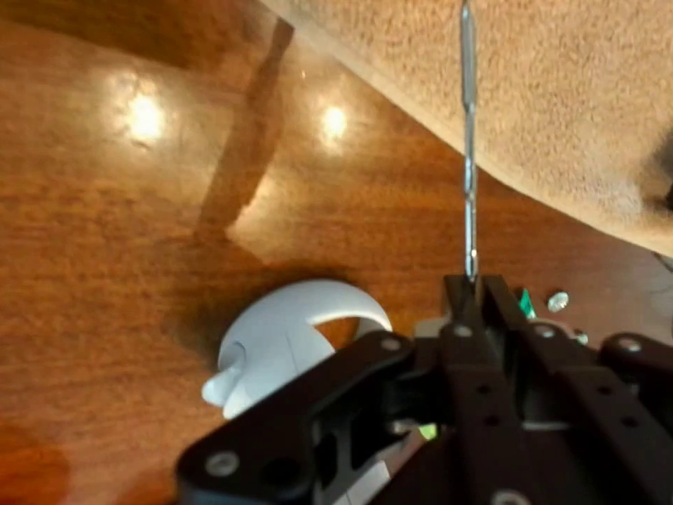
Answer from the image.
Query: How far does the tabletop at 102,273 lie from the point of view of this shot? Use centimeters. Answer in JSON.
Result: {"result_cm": 21.8}
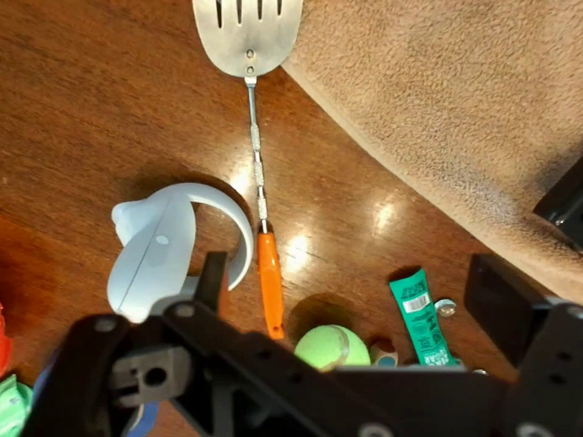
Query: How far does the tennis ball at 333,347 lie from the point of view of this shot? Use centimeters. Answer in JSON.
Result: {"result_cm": 34.9}
